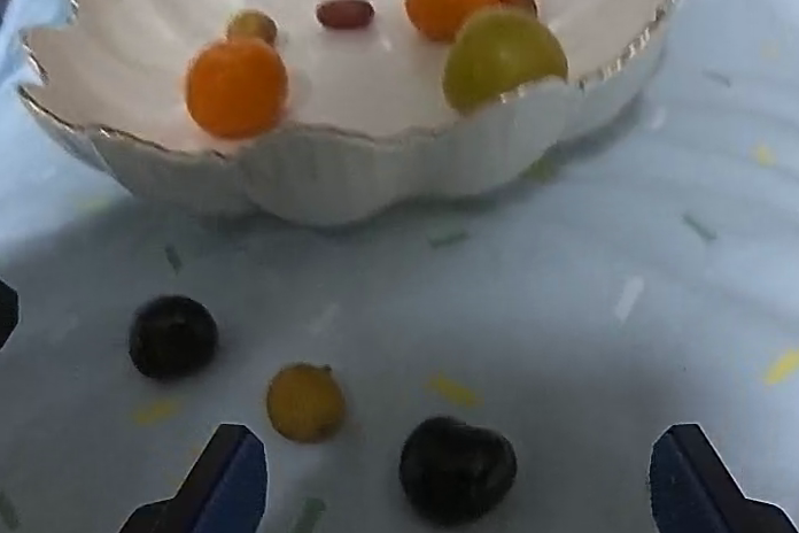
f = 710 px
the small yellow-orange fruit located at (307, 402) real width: 2.3 centimetres
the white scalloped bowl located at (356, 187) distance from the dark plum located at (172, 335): 7.2 centimetres
